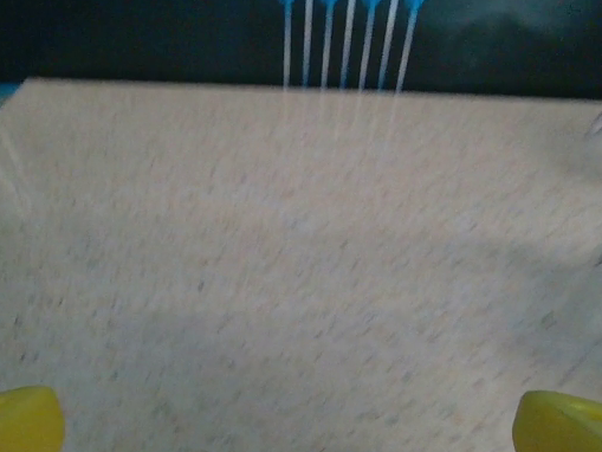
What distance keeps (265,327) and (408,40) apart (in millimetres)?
311

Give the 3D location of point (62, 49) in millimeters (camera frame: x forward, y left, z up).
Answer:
(440, 232, 172)

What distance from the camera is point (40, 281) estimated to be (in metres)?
0.268

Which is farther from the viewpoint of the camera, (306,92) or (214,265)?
(306,92)

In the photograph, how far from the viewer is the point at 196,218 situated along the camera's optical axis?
313mm

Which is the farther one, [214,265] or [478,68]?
[478,68]

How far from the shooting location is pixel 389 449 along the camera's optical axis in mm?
208

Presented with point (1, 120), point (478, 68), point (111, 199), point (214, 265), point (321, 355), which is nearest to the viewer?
point (321, 355)

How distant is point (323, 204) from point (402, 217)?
5.6cm

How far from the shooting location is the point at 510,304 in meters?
0.271

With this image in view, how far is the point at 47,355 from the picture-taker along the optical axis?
0.232 metres

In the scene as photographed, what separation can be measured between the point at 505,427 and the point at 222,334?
0.485 ft

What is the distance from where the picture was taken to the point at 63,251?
28.6cm

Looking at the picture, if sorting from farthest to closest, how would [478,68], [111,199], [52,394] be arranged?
[478,68] → [111,199] → [52,394]

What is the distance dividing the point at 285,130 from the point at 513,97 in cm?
23.9

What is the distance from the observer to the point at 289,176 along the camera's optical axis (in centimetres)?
35.1

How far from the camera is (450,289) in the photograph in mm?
277

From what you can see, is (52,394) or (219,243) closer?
(52,394)

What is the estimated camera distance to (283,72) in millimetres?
453

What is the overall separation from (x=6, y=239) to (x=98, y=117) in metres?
0.154

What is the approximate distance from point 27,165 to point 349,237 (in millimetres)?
255

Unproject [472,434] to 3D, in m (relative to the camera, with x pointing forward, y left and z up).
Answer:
(0.215, -0.080, -0.098)

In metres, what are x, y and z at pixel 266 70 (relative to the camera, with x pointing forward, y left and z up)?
(0.452, 0.034, 0.151)
